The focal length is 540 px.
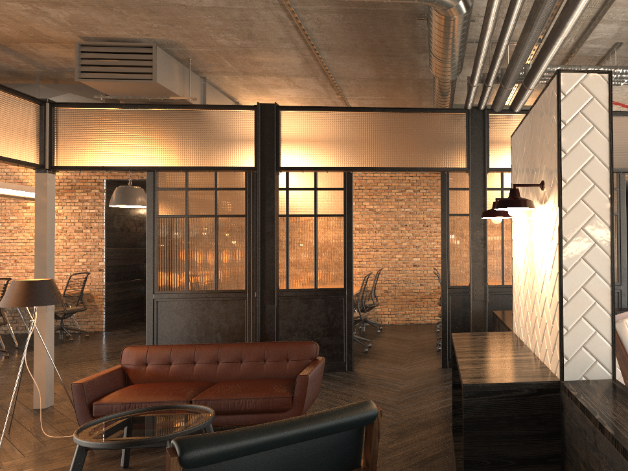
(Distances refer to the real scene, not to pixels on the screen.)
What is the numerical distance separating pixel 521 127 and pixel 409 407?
8.99 ft

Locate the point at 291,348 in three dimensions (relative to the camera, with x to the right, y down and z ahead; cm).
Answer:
(-16, 92, 463)

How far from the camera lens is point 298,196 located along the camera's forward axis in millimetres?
6456

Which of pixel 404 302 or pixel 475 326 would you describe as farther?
pixel 404 302

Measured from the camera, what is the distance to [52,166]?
19.0 ft

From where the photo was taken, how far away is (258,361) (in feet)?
15.3

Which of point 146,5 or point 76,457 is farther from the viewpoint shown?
point 146,5

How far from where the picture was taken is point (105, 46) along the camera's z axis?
511 cm

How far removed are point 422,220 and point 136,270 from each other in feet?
18.4

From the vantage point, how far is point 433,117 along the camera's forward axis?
513cm

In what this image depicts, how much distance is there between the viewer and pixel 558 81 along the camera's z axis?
204 centimetres

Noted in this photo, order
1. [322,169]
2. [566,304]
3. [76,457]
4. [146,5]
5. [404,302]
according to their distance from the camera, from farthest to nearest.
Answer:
[404,302] → [322,169] → [146,5] → [76,457] → [566,304]

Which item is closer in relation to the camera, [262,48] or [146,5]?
[146,5]

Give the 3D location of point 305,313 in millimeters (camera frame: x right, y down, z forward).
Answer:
(-71, 883, 6404)

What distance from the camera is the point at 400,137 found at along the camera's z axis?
17.0ft

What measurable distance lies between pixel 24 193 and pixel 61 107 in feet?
17.9

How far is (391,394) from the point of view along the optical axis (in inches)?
202

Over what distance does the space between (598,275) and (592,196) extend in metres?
0.33

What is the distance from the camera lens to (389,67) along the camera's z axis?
517 cm

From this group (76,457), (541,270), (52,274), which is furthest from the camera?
(52,274)

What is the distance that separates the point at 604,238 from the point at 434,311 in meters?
7.92

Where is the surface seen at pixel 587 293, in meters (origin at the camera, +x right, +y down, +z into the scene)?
(1.09, 0.24, 2.00)

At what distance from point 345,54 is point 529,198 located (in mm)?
2750
